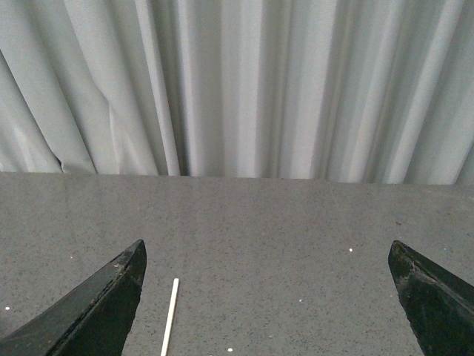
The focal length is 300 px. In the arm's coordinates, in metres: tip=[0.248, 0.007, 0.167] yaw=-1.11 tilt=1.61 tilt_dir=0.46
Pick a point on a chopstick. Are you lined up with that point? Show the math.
Chopstick: pixel (169, 318)
Spot straight below the gripper: below the image
Offset right in the image ≈ -0.102 m
Offset up in the image ≈ 0.178 m
Image right, in the arm's axes = (cos(yaw), sin(yaw)) = (cos(-1.11), sin(-1.11)) = (0.445, -0.896)
Image up, in the arm's axes = (-sin(yaw), cos(yaw)) = (0.896, 0.445)
Move = offset right * image right + offset up * image up = -0.102 * (0.445, -0.896) + 0.178 * (0.896, 0.445) = (0.114, 0.171) m
Target = tip + move = (0.248, 0.007) + (0.114, 0.171) = (0.362, 0.178) m
Length of the move = sqrt(0.114^2 + 0.171^2) = 0.206 m
Lined up (within 0.02 m)? 0.206 >= 0.02, so no
